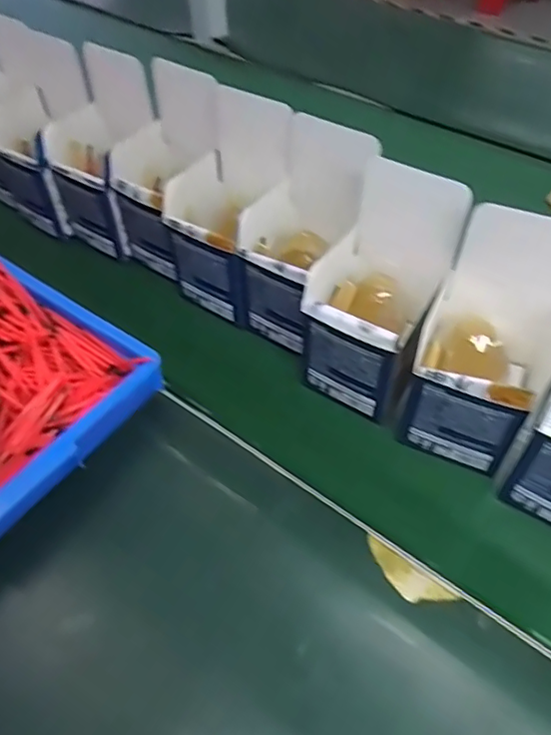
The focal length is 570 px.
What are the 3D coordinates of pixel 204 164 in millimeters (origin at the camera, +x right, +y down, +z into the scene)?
(-66, -188, 522)

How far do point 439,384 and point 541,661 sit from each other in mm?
184

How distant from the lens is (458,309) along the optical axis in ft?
1.440

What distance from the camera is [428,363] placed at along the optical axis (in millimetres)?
423

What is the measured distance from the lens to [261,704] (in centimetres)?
35.3

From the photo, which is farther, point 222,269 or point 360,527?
point 222,269

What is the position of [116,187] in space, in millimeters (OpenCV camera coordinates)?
(-157, -177, 557)

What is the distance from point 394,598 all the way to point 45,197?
1.744ft

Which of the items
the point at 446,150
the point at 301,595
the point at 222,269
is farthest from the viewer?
the point at 446,150

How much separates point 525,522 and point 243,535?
234 mm

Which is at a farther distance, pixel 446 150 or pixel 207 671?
pixel 446 150

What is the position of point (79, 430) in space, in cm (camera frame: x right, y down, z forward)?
(-14.5, 4.7, 41.8)

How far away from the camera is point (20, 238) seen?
0.811 metres

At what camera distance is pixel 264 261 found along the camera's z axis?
0.473 meters

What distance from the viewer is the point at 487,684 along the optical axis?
0.349 m

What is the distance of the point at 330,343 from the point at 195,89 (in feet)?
0.876

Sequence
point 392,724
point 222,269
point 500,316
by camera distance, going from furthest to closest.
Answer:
point 222,269 > point 500,316 > point 392,724

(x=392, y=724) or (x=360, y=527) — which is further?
(x=360, y=527)

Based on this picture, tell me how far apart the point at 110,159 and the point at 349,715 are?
0.496 m

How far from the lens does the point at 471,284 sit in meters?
0.423

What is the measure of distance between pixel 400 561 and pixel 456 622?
0.051m

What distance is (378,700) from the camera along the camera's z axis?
351 mm

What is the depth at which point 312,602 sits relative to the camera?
389mm
